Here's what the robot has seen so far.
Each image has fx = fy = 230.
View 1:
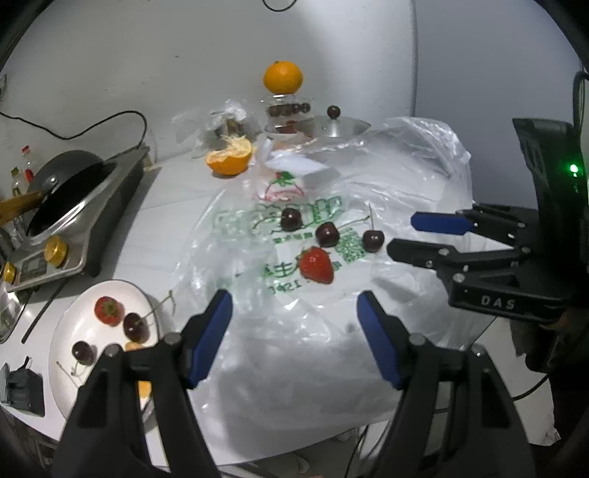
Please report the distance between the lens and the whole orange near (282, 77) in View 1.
The photo places the whole orange near (282, 77) in View 1 at a depth of 16.7 in.
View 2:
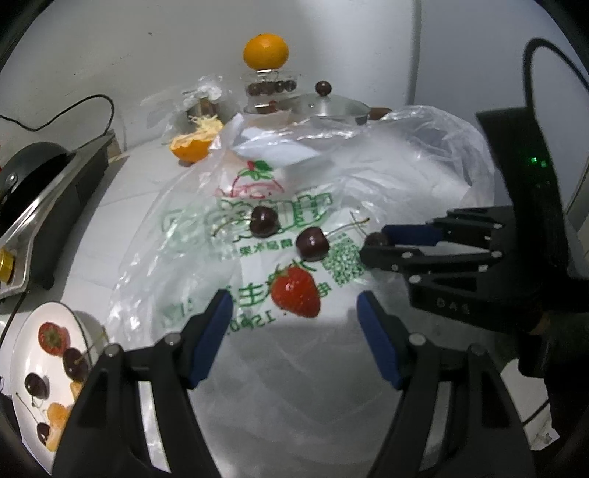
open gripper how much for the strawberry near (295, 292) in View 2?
From the image, the width of the strawberry near (295, 292) in View 2 is estimated at 1.5 in.
